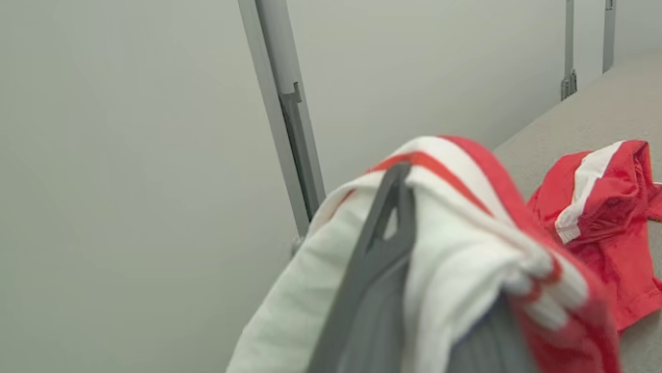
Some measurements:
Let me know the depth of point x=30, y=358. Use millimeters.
roughly 618 mm

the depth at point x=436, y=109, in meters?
roughly 1.010 m

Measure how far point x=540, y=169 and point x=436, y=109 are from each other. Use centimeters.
roughly 41.1 cm

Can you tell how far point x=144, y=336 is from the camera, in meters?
roughly 0.706 m

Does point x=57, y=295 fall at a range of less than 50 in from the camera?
yes

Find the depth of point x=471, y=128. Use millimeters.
roughly 1110 mm

